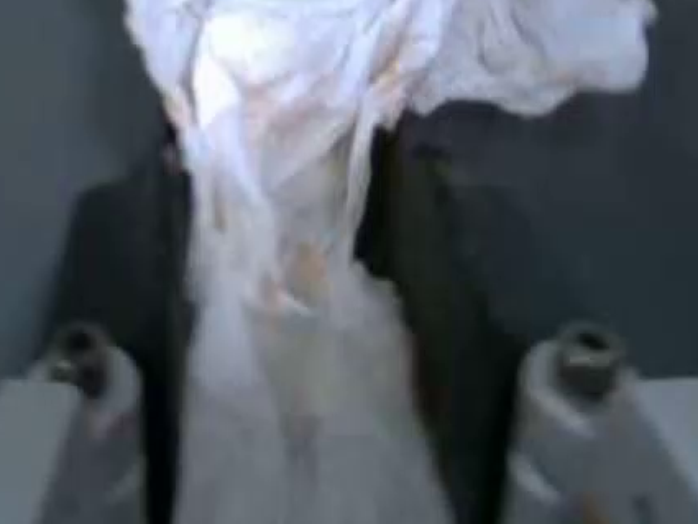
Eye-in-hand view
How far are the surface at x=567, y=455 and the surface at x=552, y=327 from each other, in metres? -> About 0.012 metres.
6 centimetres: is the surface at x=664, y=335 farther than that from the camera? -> Yes.
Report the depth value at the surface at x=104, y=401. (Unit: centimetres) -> About 8.1 centimetres.
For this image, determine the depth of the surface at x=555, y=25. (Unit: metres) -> About 0.138 metres.
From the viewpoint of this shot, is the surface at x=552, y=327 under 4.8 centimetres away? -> No.
